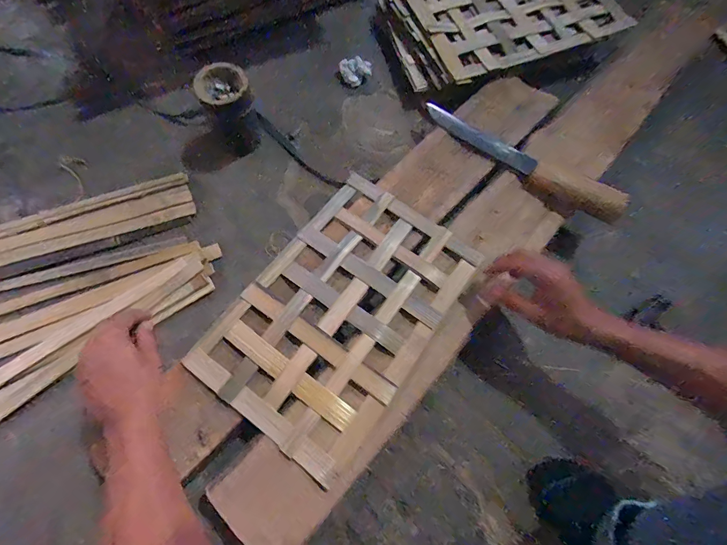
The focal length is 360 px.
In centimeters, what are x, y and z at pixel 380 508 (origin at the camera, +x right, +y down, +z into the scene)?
(2.2, 30.3, 46.1)

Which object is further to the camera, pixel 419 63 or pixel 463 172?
pixel 419 63

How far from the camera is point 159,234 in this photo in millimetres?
559

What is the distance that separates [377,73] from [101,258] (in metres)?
0.551

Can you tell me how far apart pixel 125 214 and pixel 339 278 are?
1.185ft

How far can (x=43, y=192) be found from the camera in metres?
0.577

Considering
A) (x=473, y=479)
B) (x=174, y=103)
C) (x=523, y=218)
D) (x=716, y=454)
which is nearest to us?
(x=716, y=454)

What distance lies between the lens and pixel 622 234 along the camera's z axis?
502 mm

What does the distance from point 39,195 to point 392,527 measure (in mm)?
723

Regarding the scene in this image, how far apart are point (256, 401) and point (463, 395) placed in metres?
0.274

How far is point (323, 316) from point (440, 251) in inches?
7.41

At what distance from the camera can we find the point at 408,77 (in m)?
0.641

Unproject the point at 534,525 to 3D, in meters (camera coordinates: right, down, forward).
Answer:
(0.214, 0.318, 0.450)

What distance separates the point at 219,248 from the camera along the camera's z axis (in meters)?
0.552

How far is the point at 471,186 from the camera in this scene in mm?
548

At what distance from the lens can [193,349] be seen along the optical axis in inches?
17.94

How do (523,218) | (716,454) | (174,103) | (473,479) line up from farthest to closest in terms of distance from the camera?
(174,103) > (523,218) > (473,479) > (716,454)

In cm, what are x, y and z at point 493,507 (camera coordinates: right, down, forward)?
(16.7, 30.3, 46.3)

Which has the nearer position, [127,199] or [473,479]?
[473,479]

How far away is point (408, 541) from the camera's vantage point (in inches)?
17.74

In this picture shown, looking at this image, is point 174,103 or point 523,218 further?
point 174,103

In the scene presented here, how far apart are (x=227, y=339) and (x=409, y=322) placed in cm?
23.5

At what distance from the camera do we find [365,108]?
0.653 m
